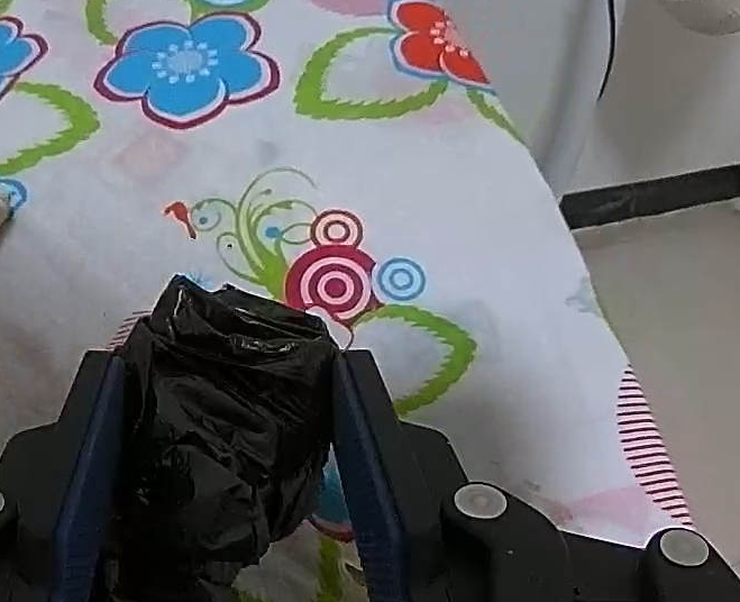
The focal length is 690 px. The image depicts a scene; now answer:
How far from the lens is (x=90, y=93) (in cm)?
26.8

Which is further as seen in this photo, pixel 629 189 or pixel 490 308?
pixel 629 189

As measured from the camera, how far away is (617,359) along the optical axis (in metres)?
0.205

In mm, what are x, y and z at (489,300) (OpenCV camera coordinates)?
(38, 0, 216)

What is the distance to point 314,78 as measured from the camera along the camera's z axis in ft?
0.912

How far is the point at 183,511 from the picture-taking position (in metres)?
0.105

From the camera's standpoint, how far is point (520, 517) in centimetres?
8.3

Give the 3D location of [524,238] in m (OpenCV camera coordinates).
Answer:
(0.053, -0.020, 0.231)

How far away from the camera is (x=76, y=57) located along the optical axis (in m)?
0.283

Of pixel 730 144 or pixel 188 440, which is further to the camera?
pixel 730 144

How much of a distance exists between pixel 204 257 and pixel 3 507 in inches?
6.01

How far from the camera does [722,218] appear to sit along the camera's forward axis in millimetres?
1232

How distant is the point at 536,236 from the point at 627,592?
0.547ft

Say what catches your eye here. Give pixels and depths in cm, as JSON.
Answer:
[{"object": "crumpled black plastic bag", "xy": [210, 505], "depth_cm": 10.6}]

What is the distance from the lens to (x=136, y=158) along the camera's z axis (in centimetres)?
24.6

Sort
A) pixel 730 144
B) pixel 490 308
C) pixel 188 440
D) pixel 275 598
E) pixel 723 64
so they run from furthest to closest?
pixel 730 144, pixel 723 64, pixel 490 308, pixel 275 598, pixel 188 440

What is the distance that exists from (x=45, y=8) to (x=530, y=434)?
0.312 meters

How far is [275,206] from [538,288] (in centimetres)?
9.3
